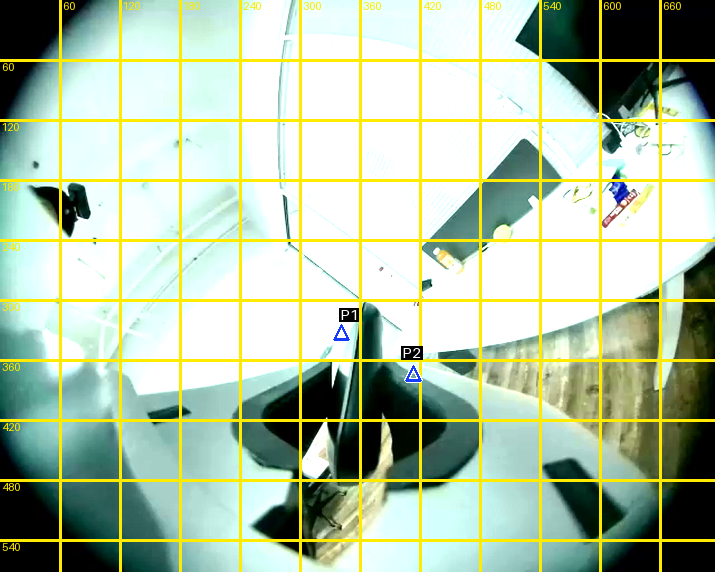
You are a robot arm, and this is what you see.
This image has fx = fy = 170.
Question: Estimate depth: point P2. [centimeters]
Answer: Approximately 8.8 cm.

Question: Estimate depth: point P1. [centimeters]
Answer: Approximately 187.2 cm.

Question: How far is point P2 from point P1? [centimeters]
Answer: Approximately 186.9 cm.

